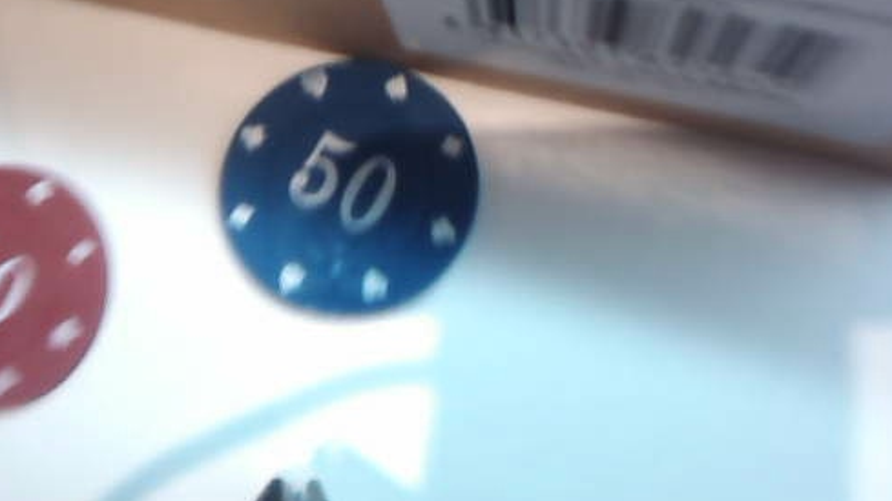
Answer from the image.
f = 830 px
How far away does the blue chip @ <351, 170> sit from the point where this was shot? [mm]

119

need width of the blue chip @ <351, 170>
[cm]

3.8

